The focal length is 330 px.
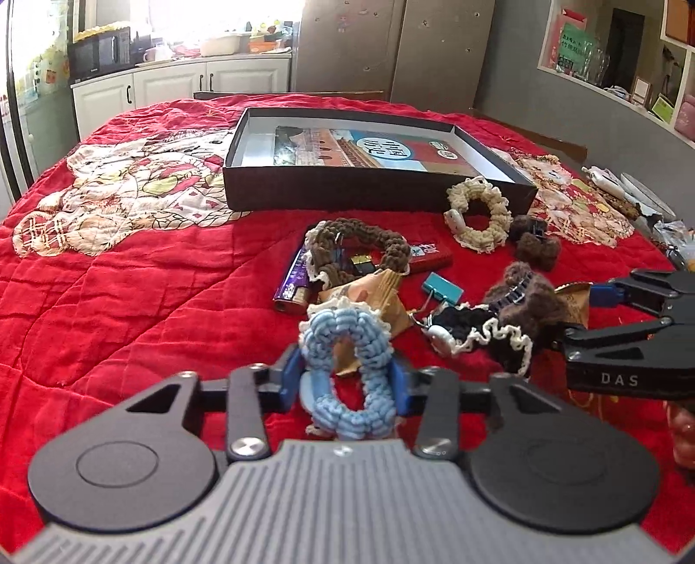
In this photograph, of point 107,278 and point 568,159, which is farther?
point 568,159

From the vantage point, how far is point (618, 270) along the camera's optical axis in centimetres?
28.3

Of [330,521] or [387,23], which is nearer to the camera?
[330,521]

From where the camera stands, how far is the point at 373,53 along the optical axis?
120.7cm

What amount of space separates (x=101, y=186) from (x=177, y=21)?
2093 mm

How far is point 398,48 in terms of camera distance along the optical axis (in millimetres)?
1199

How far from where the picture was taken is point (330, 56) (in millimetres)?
1193

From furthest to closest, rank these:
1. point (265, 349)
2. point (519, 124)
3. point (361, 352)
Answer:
point (519, 124) → point (265, 349) → point (361, 352)

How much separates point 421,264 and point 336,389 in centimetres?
11.6

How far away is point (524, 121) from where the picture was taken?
1.194 meters

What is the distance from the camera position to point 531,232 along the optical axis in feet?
0.859

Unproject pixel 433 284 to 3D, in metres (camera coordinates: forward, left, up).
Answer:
(0.214, -0.061, -0.006)

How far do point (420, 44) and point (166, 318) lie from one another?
5.148ft

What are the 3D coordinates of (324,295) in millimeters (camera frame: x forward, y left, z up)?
(189, 11, -11)

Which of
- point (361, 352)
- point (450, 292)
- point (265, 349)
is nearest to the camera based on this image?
point (361, 352)

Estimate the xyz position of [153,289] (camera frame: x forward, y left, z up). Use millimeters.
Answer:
(190, 128, -9)

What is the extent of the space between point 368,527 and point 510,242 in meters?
0.298

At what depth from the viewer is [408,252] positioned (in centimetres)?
21.9

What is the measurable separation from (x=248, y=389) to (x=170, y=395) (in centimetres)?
2.4

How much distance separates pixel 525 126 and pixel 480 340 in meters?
1.482

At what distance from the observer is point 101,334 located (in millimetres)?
156

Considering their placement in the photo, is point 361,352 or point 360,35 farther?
point 360,35

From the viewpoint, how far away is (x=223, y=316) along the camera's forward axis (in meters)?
0.184
